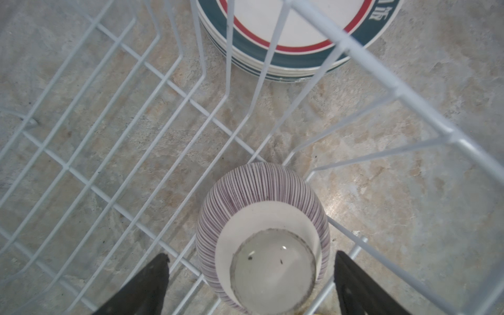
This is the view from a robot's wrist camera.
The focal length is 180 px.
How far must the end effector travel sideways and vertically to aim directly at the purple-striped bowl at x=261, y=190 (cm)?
It needs 1.0 cm right and 1.8 cm up.

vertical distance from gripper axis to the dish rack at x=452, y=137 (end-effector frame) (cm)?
Around 6.6 cm up, I think.

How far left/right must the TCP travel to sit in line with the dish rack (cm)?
7.7 cm right or so.

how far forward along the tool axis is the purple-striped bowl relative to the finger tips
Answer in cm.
The purple-striped bowl: 3.6 cm.

